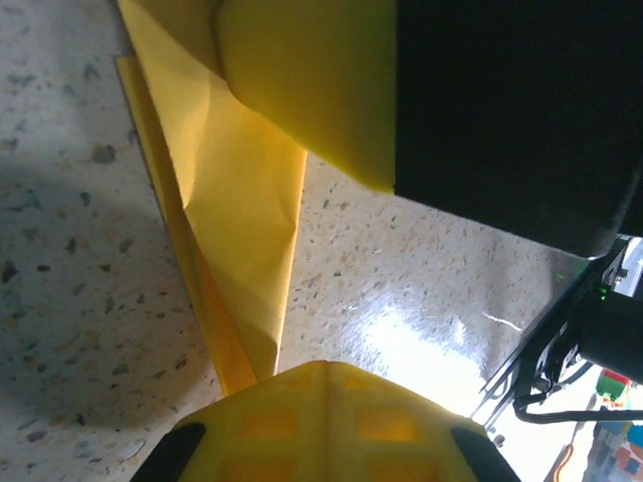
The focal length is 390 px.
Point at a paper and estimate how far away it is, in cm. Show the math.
Location: (226, 171)
Opposite edges: (160, 201), (305, 155)
Apparent size = √((305 - 160)² + (201 - 155)²) = 152 px
True size ≈ 3.3 cm
Depth = focal length × true size / apparent size = 390 × 3.3 / 152 = 8.5 cm
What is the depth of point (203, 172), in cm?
7.5
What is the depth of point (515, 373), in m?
0.279
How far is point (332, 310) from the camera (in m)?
0.116
